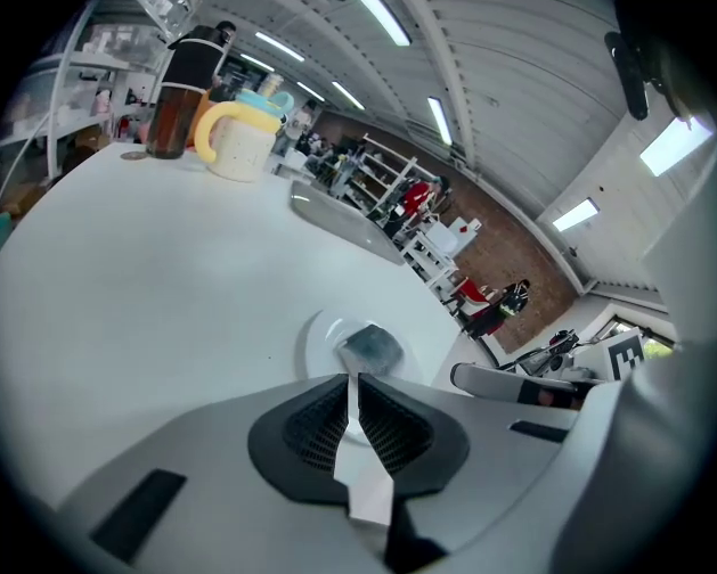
Of the two, point (311, 210) and the plate at (317, 335), the one nearest the camera is the plate at (317, 335).
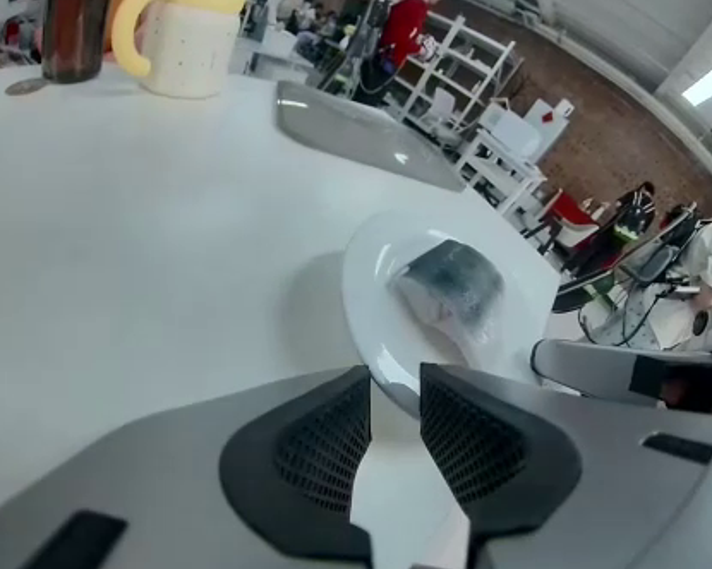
Of the two, point (527, 50) and point (623, 122), the one nearest the camera is point (623, 122).
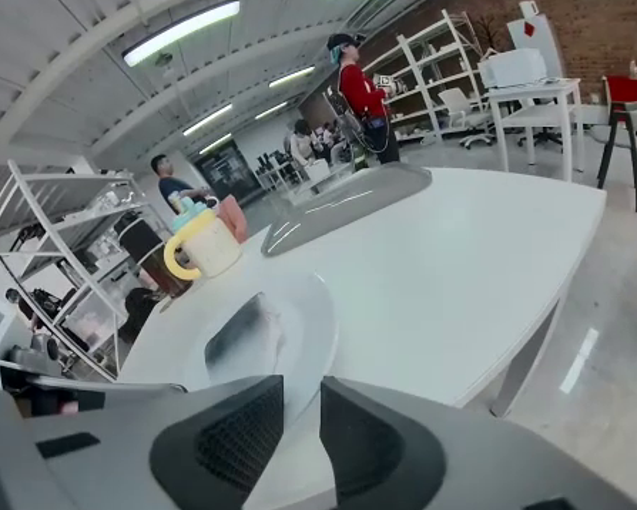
Of the two, point (183, 329) and point (210, 281), the one nearest the camera is point (183, 329).
